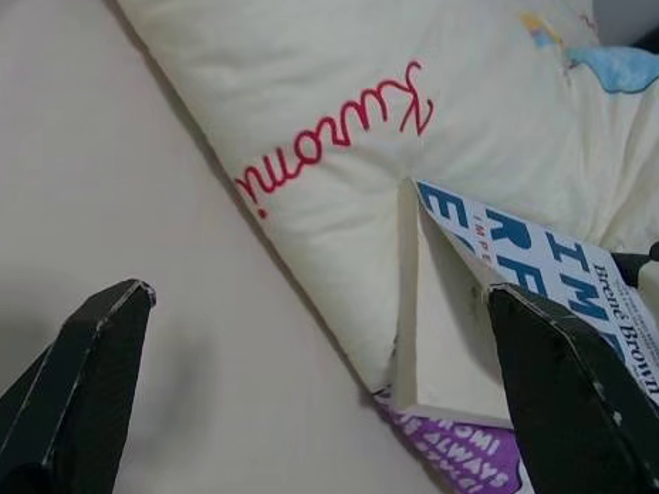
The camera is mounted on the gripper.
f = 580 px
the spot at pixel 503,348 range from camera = 0.11 meters
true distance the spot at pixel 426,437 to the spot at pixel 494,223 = 0.15 meters
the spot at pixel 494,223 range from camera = 0.41 meters
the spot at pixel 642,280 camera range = 0.47 meters
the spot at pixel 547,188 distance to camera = 0.45 meters
